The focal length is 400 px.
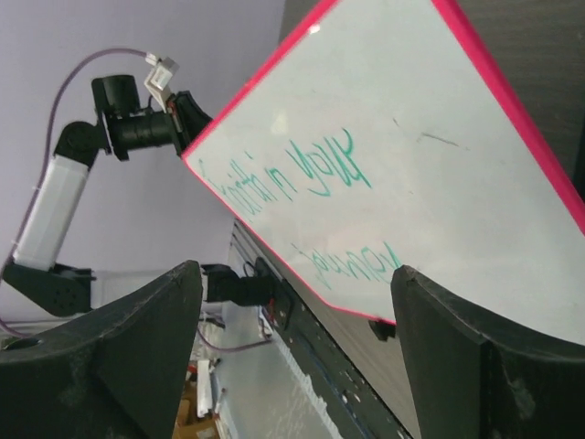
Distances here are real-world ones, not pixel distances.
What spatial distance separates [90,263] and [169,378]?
960 mm

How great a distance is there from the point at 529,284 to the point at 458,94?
13.6 cm

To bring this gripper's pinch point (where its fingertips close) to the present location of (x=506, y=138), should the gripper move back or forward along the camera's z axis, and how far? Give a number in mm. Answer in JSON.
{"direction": "forward", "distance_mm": 22}

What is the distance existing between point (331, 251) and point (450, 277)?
0.465 ft

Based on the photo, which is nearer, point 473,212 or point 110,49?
point 473,212

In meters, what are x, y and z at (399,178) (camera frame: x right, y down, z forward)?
(0.067, -0.025, 0.243)

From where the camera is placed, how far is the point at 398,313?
136 millimetres

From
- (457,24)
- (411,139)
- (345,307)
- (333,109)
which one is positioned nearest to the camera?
(457,24)

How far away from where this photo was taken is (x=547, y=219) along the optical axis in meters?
0.189

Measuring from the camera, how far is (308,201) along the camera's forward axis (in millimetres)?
354

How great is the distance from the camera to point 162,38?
84.9cm

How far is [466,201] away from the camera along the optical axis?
21.8 cm

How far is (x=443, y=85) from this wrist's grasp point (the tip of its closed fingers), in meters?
0.105

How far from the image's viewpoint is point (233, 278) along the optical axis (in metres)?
0.773

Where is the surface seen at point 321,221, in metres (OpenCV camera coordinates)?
(0.027, 0.002, 0.369)

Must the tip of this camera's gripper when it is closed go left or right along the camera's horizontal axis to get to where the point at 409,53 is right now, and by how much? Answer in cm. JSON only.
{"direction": "right", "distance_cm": 5.0}

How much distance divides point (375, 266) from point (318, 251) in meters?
0.087

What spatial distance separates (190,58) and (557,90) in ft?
2.493

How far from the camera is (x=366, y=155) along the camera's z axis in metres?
0.246

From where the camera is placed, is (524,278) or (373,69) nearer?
(373,69)

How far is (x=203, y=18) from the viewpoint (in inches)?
34.05

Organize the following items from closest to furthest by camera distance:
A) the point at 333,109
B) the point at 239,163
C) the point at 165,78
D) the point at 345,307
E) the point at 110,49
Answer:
the point at 333,109
the point at 239,163
the point at 345,307
the point at 165,78
the point at 110,49

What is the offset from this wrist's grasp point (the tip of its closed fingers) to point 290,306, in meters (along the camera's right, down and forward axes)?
(-0.005, 0.145, 0.596)

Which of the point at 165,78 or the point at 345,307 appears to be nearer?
the point at 345,307

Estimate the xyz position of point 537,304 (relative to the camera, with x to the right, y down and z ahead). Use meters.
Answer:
(0.157, 0.054, 0.246)

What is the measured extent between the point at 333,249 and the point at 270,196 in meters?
0.084

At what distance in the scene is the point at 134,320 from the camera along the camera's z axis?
92 mm
